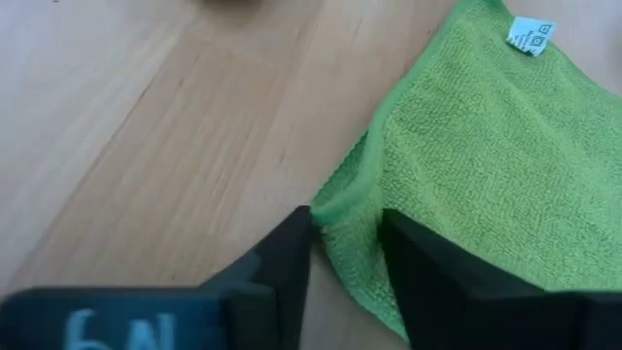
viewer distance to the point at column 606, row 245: 14.4 cm
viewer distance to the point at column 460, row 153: 13.8 cm
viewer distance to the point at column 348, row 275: 10.2 cm
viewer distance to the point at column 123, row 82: 10.3 cm
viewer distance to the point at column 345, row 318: 9.9 cm
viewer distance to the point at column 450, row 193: 12.9 cm
